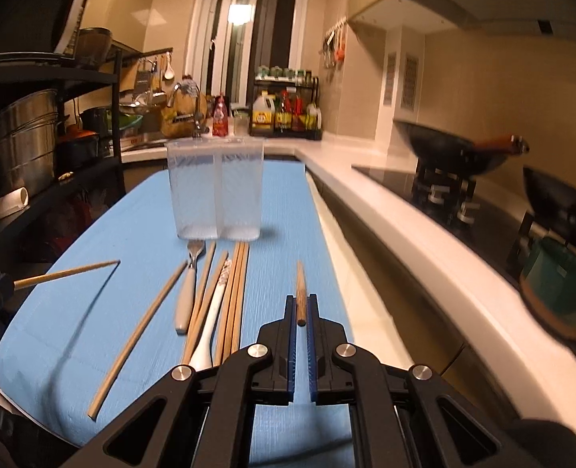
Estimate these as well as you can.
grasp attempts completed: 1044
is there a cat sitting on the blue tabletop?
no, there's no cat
What's the camera depth reading for the holder @ [216, 190]?
approximately 356 millimeters
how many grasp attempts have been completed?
1044 grasp attempts
how far away is the spot @ [189, 285] from the camera in this shot
approximately 265 millimeters
Distance from the spot @ [189, 285] to the single chopstick @ [137, 337]?
approximately 89 millimeters
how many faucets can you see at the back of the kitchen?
just one
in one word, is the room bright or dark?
bright
